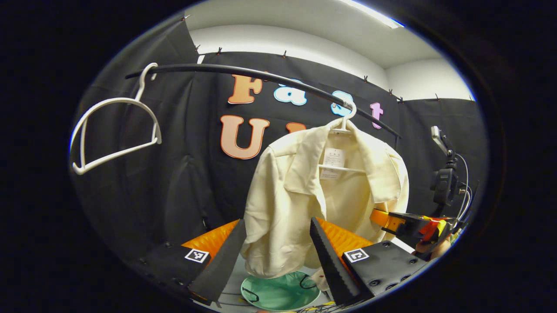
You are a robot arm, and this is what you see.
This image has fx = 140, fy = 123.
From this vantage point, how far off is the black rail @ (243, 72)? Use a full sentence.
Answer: In this image, the depth of the black rail @ (243, 72) is roughly 7.5 in.
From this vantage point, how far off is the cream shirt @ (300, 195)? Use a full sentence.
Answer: In this image, the depth of the cream shirt @ (300, 195) is roughly 12.1 in.
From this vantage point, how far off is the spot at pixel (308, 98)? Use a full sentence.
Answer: In this image, the depth of the spot at pixel (308, 98) is roughly 33.2 in.
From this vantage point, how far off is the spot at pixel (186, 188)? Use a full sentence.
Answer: In this image, the depth of the spot at pixel (186, 188) is roughly 29.4 in.
